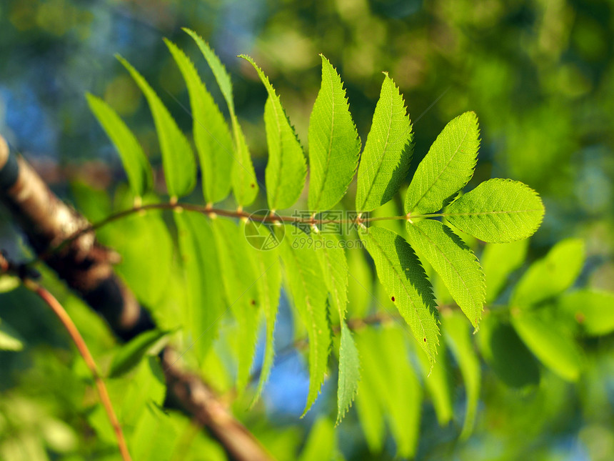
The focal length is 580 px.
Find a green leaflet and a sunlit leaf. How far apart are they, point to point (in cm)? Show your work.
Green leaflet: pixel (340, 302), depth ≈ 13.9 cm
Sunlit leaf: pixel (308, 306), depth ≈ 14.6 cm
Offset across the image ≈ 0.8 cm
Depth offset = 14.6 − 13.9 = 0.7 cm
Straight-line distance = √(offset across the image² + depth offset²) = √(0.8² + 0.7²) = 1.1 cm
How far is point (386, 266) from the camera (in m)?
0.139
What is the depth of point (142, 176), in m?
0.186
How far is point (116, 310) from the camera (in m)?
0.207
